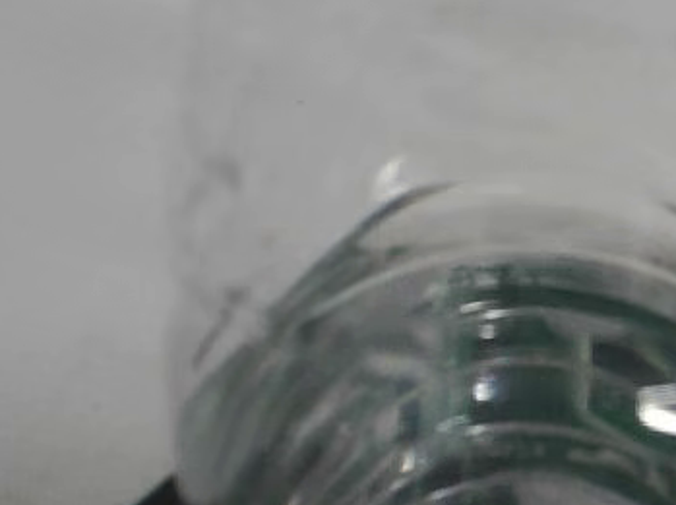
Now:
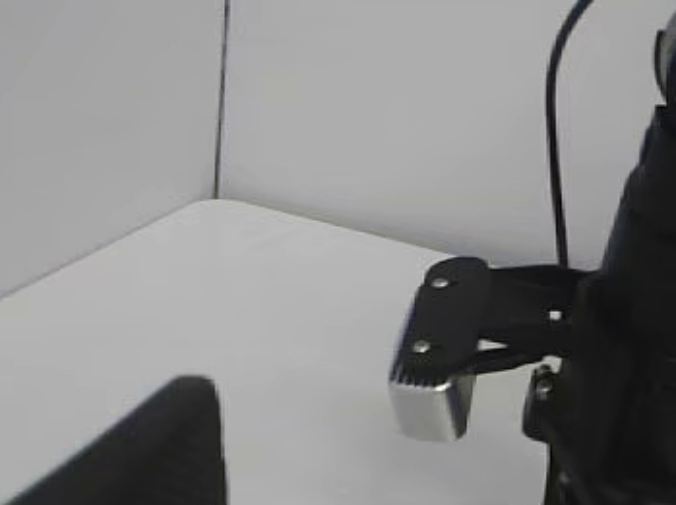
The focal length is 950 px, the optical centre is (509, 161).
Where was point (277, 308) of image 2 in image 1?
out of view
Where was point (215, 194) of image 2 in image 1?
out of view
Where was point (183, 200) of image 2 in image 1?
out of view
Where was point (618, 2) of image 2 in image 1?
out of view
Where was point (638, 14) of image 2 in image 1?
out of view
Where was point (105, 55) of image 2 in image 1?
out of view
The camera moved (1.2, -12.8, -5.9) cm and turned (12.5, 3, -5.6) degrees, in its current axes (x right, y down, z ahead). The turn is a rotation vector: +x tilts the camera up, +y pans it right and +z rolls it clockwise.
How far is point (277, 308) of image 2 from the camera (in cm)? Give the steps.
Match in image 1: out of view, so can't triangulate
Depth by eye ≈ 60.6 cm
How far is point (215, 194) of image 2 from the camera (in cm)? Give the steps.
Match in image 1: out of view, so can't triangulate
Depth by eye ≈ 77.3 cm
